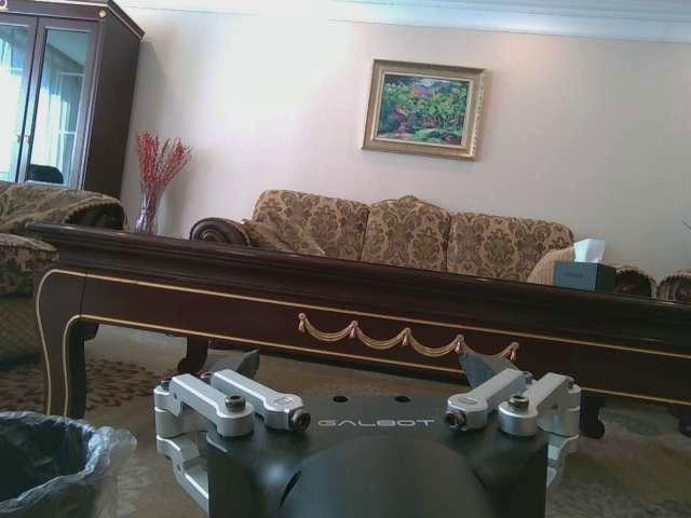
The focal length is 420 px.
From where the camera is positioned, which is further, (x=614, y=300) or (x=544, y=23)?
(x=544, y=23)

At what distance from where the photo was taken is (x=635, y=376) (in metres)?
0.816

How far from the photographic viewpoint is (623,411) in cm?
184.2

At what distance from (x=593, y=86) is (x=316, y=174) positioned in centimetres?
197.0

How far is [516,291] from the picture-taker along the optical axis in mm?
811

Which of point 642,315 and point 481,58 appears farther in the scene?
point 481,58

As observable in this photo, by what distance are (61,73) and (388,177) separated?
2.308 m

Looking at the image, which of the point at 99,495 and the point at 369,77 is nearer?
the point at 99,495

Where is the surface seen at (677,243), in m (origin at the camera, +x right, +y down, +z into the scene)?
(2.215, -0.118, 2.733)

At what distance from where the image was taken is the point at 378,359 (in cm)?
85.2

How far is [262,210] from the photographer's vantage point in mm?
2708

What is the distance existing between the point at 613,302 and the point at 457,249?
1.794 metres

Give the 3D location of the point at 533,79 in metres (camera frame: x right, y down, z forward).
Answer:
(1.331, -1.249, 2.865)

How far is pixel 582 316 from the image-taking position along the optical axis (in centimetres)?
81.8

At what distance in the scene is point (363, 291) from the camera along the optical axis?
33.79 inches

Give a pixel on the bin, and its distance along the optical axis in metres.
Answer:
[55,459], 0.519 metres

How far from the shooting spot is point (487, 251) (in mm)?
2524

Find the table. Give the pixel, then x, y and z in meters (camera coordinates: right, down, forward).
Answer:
(325, 291), at (-0.029, 0.063, 0.868)

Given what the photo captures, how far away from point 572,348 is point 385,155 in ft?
7.591
